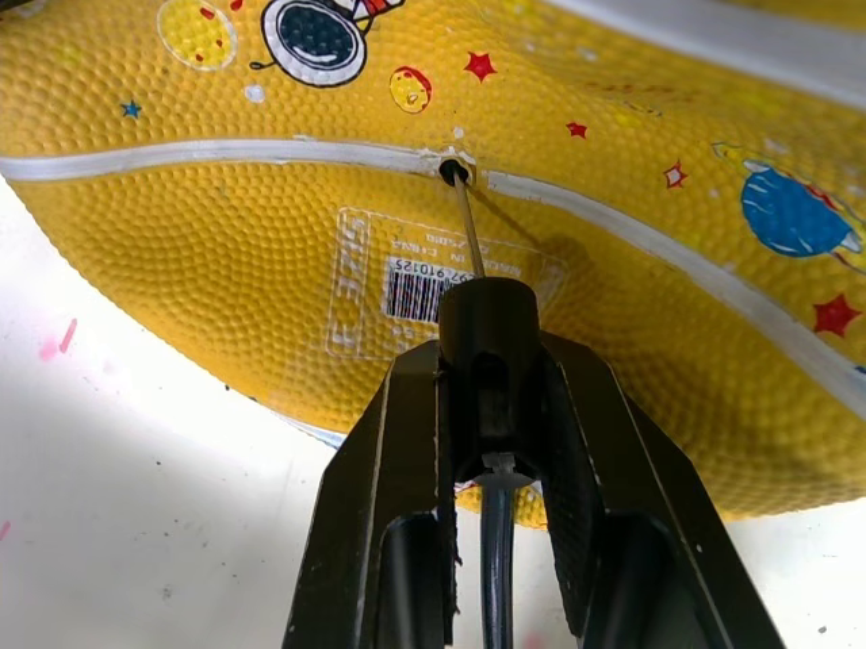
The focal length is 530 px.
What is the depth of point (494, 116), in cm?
10.3
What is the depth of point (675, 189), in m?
0.09
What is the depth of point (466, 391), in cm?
8.3
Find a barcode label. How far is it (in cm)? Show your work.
Pixel: (416, 284)
Edge pixels: (421, 320), (430, 264)
Size in the image = sqrt((430 - 421)**2 + (320 - 264)**2) = 57 px
Physical size ~ 1.2 cm
Depth = focal length * physical size / size in the image = 530 * 1.2 / 57 = 11.2 cm
